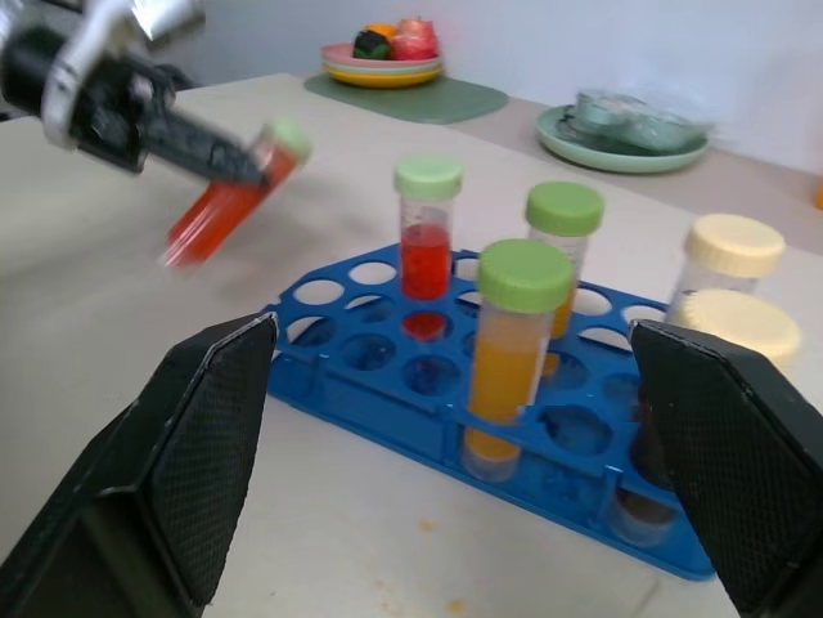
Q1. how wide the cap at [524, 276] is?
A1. about 1.3 inches

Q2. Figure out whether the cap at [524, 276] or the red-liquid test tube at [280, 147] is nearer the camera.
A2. the cap

